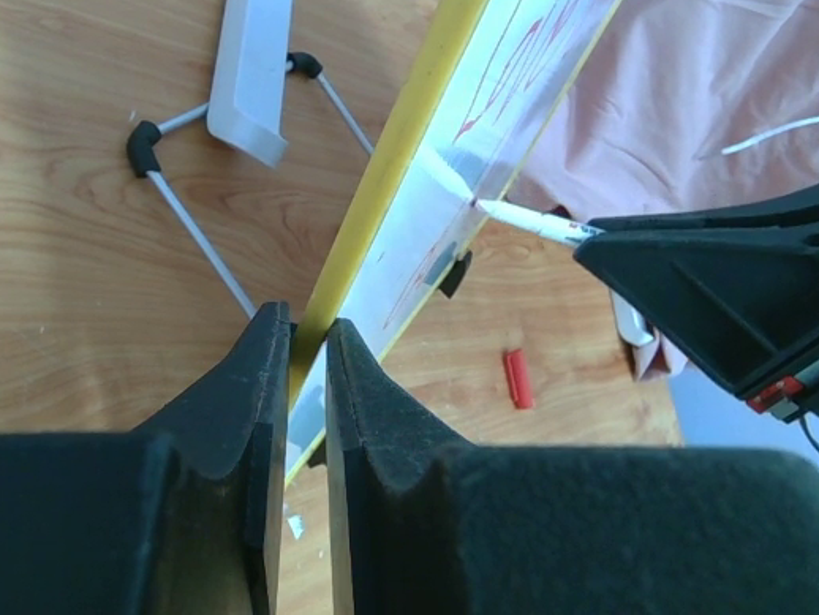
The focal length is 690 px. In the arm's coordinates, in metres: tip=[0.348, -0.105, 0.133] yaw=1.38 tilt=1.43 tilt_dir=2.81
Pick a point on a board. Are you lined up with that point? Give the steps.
Board: at (497, 13)
Where the gripper would land if it went straight down: (40, 419)
Offset right in the image ≈ -0.025 m (as if seen from straight overhead; perspective puts the point's pixel right of the landing spot)
Offset up in the image ≈ 0.028 m
Image right, in the arm's axes = (cos(yaw), sin(yaw)) = (cos(1.38), sin(1.38)) = (0.190, 0.982)
Image up, in the arm's axes = (-sin(yaw), cos(yaw)) = (-0.982, 0.190)
Move = offset right × image right + offset up × image up = -0.025 × (0.190, 0.982) + 0.028 × (-0.982, 0.190) = (-0.032, -0.019) m
Goal = tip + move = (0.348, -0.105) + (-0.032, -0.019) = (0.316, -0.124) m
Distance to move = √((-0.032)² + (-0.019)²) = 0.037 m
Lined up (within 0.02 m)? 0.037 ≥ 0.02, so no
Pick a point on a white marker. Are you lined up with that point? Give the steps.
White marker: at (557, 228)
Where the gripper would land if it went straight down: (40, 419)
Offset right in the image ≈ 0.144 m
Offset up in the image ≈ 0.086 m
Image right, in the arm's axes = (cos(yaw), sin(yaw)) = (cos(1.38), sin(1.38)) = (0.190, 0.982)
Image up, in the arm's axes = (-sin(yaw), cos(yaw)) = (-0.982, 0.190)
Move = offset right × image right + offset up × image up = 0.144 × (0.190, 0.982) + 0.086 × (-0.982, 0.190) = (-0.057, 0.158) m
Goal = tip + move = (0.348, -0.105) + (-0.057, 0.158) = (0.291, 0.053) m
Distance to move = √((-0.057)² + 0.158²) = 0.168 m
Lined up (within 0.02 m)? 0.168 ≥ 0.02, so no
